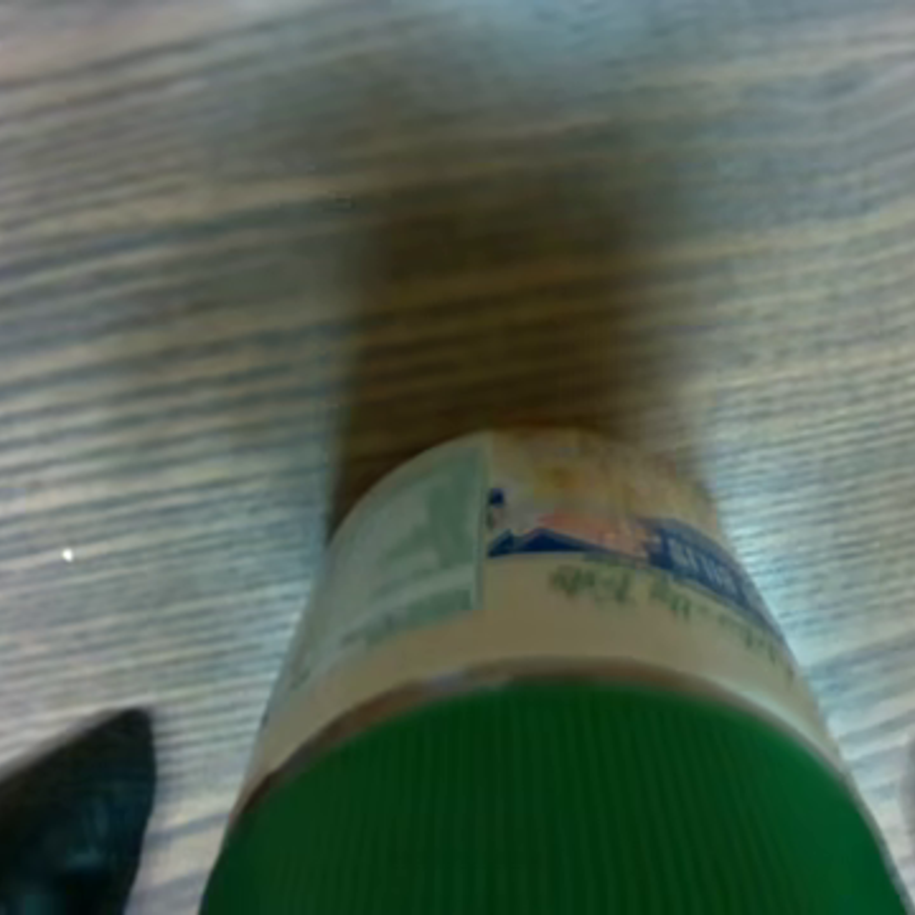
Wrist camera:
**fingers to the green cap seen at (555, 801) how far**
1.4 inches

